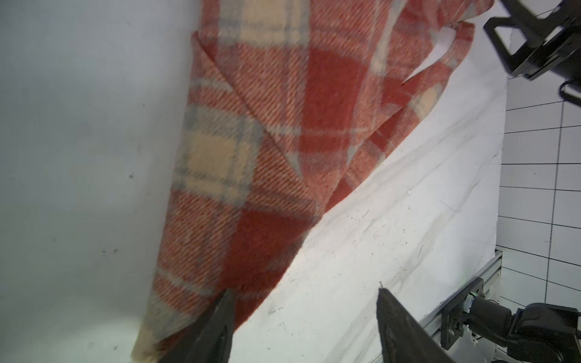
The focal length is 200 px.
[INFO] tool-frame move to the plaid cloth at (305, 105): Right by 4 mm, up by 73 mm, forward by 49 mm.
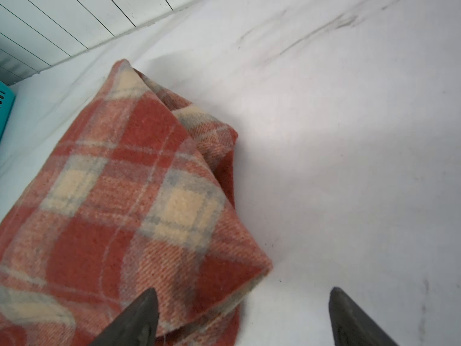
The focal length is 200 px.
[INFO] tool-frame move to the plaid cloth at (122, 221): Left by 81 mm, up by 6 mm, forward by 47 mm.
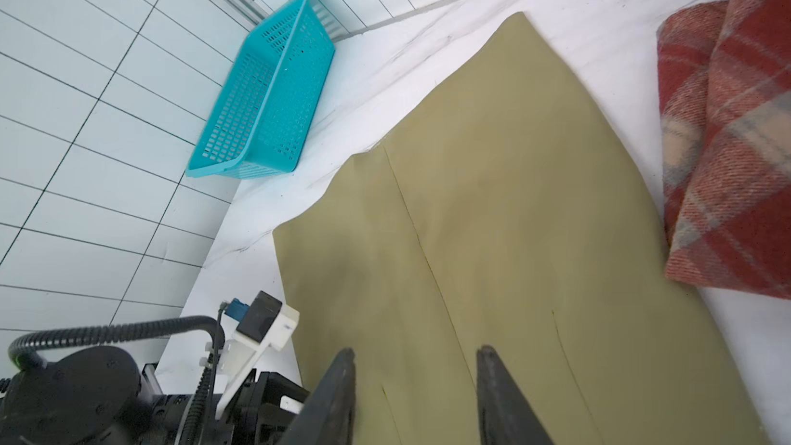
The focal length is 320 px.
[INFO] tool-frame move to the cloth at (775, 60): Right by 228 mm, up by 59 mm, forward by 155 mm.
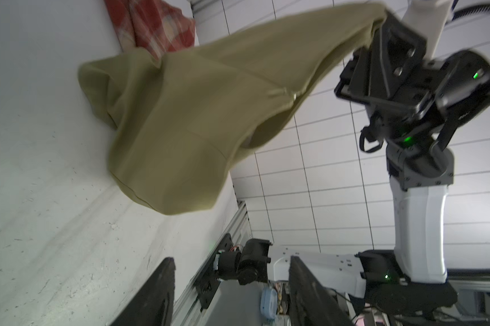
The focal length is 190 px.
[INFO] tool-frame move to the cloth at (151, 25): Left by 150 mm, up by 137 mm, forward by 395 mm.
